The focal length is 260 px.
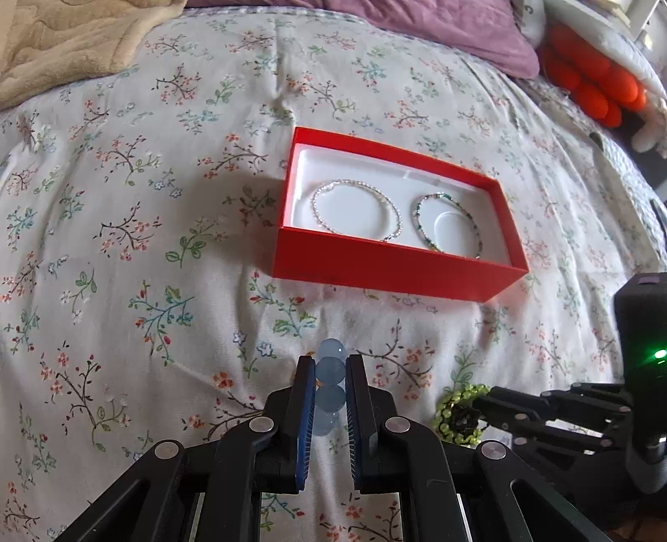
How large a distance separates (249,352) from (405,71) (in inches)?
15.46

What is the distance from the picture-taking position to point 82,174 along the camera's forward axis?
205mm

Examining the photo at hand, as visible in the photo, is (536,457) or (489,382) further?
(489,382)

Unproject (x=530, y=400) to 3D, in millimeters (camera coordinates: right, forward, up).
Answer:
(130, 161, -80)

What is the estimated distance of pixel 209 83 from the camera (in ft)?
0.886

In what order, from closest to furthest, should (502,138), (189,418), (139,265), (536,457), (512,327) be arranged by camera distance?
(536,457) < (189,418) < (139,265) < (512,327) < (502,138)

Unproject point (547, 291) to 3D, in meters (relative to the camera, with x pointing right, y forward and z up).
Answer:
(0.219, 0.259, -0.012)

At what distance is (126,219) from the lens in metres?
0.195

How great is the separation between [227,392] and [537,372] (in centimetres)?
24.9

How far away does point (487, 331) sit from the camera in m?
0.227

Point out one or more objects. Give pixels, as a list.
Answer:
- blue bead bracelet [332,388]

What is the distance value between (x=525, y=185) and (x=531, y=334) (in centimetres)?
21.5

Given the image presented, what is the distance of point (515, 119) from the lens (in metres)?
0.376

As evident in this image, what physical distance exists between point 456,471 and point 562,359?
0.259 metres

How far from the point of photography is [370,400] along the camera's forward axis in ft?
0.292

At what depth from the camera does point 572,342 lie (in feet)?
0.799

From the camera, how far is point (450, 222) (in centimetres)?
22.7

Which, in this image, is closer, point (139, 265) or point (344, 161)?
point (139, 265)
